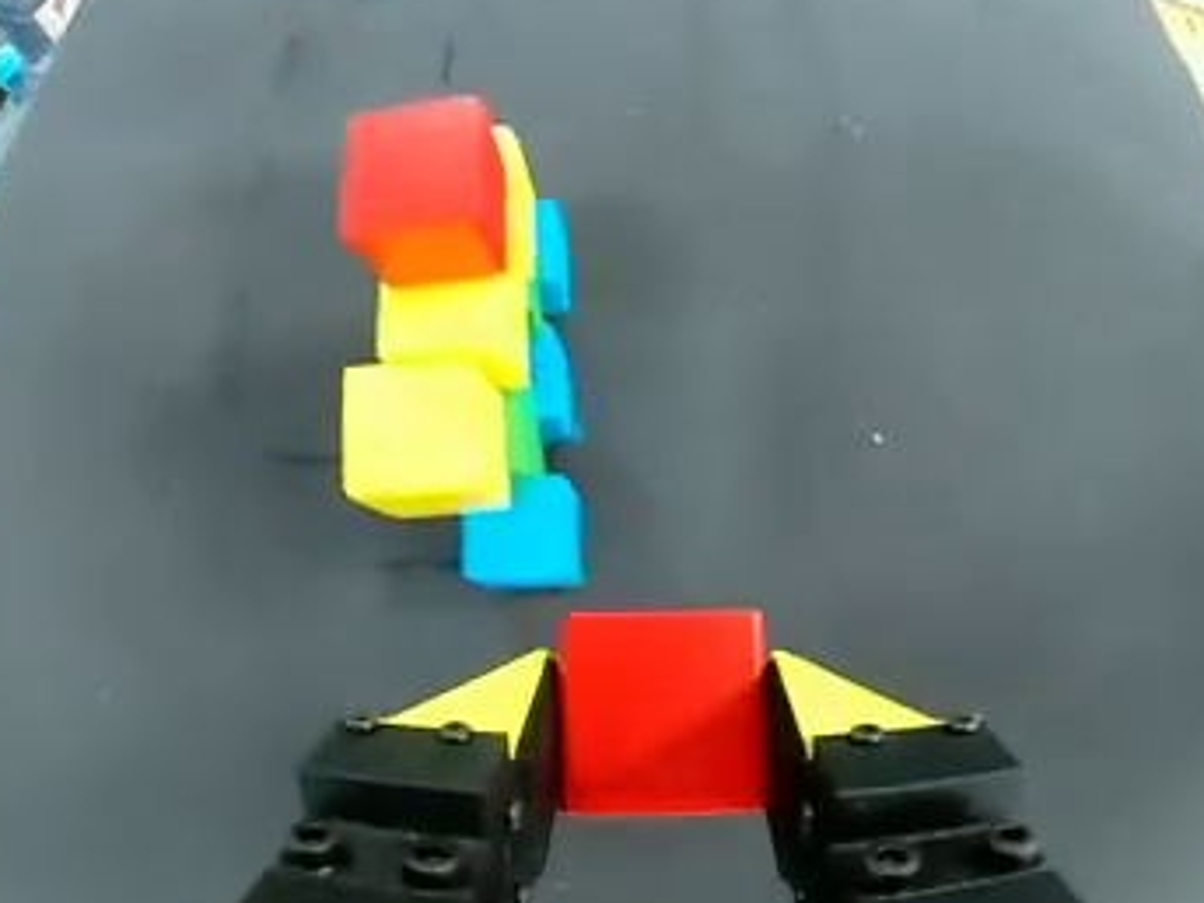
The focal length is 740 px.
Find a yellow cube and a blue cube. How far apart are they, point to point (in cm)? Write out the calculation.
Yellow cube: at (421, 428), depth ≈ 15.6 cm
Blue cube: at (523, 544), depth ≈ 20.5 cm
Gap across the image ≈ 3.8 cm
Depth gap = 20.5 - 15.6 = 4.9 cm
Straight-line distance = √(gap across the image² + depth gap²) = √(3.8² + 4.9²) = 6.2 cm
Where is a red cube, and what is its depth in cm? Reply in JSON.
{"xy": [421, 176], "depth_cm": 14.0}
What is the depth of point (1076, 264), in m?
0.265
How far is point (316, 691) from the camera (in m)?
0.219
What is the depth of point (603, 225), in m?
0.270
